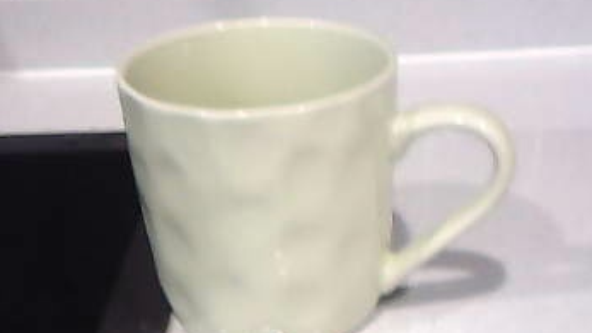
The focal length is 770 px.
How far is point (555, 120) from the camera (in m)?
0.420
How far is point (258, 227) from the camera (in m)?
0.234
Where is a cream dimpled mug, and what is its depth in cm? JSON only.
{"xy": [265, 190], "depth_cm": 22.6}
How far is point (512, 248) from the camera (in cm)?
31.8
